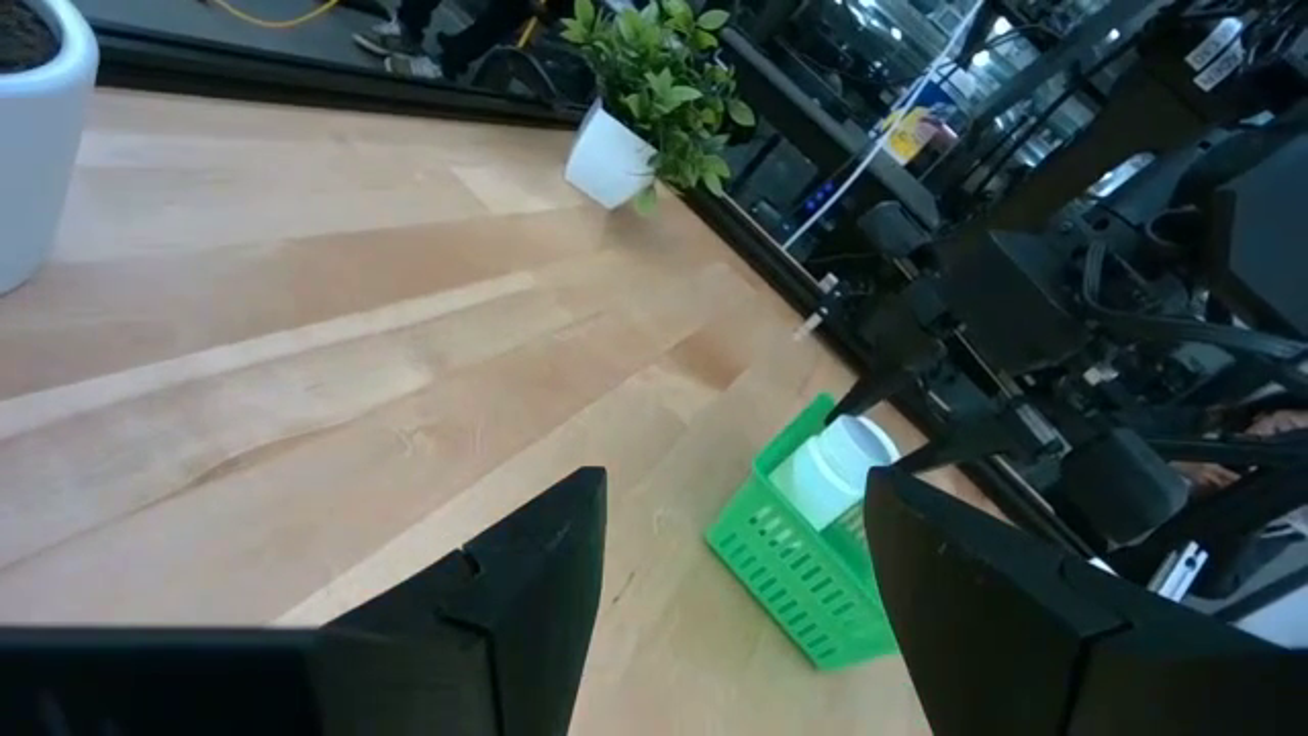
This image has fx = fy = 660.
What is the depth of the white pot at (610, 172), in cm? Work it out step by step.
Actual size: about 6.9 cm
Opposite edges: (577, 137), (646, 185)
Apparent size = sqrt((646 - 577)^2 + (185 - 137)^2) = 84 px
Depth = focal length * actual size / apparent size = 660 * 6.9 / 84 = 54.2 cm
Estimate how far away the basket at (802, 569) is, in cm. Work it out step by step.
Actual size: about 11.1 cm
Opposite edges: (765, 449), (821, 669)
Apparent size = sqrt((821 - 765)^2 + (669 - 449)^2) = 227 px
Depth = focal length * actual size / apparent size = 660 * 11.1 / 227 = 32.3 cm
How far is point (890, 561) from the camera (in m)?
0.092
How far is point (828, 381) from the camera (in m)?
0.651
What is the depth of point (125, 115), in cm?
28.9
